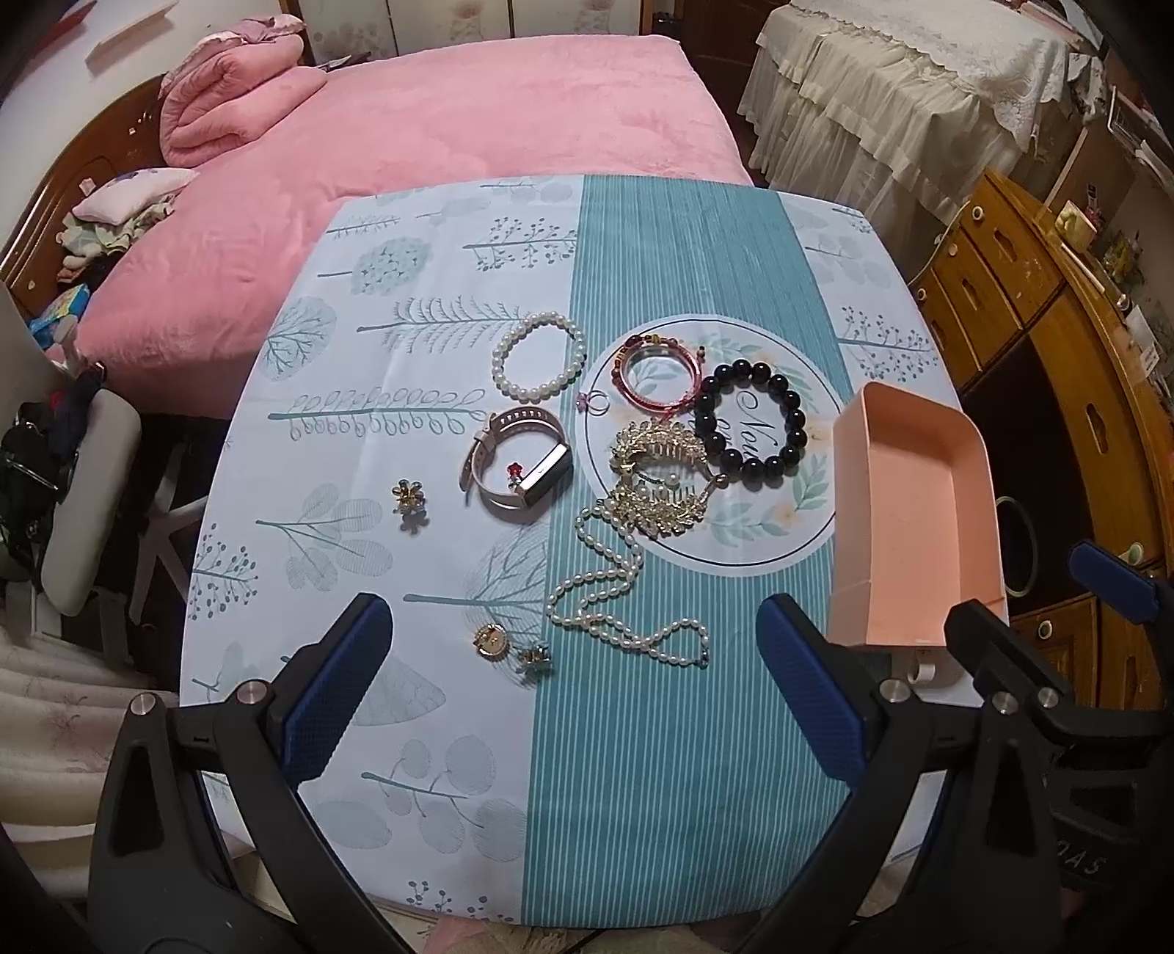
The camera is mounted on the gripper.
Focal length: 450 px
Is the watch near 532,485 small enough across to fit a 0.03 metres opening?
=> No
What's the camera's distance to the pink tray near 915,498? [m] No need to be exact. Tell me briefly.
=> The depth of the pink tray near 915,498 is 0.27 metres.
Looking at this photo, what's the depth of the watch near 532,485? [m] No need to be exact. Tell me briefly.
=> The z-distance from the camera to the watch near 532,485 is 0.26 metres.
